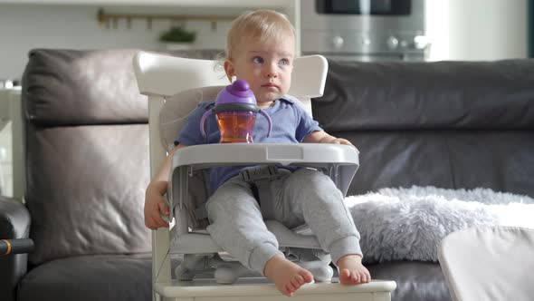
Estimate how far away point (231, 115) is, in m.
2.613
